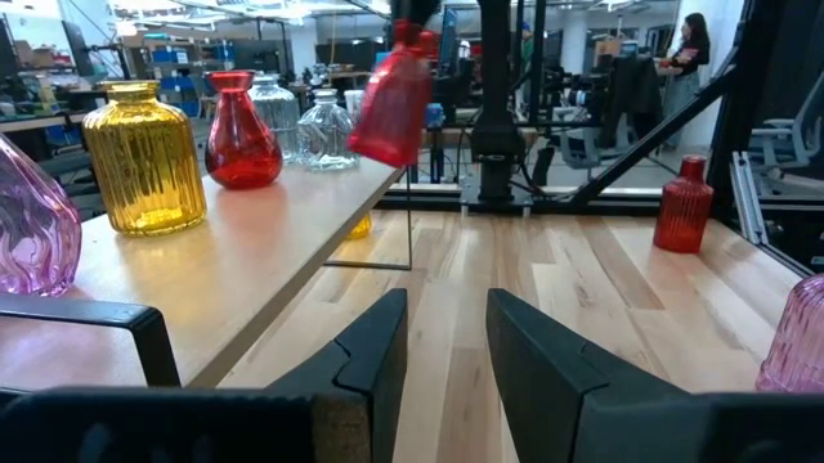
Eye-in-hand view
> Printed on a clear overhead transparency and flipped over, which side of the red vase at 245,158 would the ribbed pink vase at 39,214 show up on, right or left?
right
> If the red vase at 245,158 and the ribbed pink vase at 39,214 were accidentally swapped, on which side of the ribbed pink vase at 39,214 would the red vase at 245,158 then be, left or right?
left
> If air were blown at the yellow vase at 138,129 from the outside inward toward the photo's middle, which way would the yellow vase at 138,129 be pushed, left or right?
right
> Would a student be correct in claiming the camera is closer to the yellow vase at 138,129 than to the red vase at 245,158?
yes
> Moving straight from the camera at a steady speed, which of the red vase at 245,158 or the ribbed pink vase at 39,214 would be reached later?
the red vase
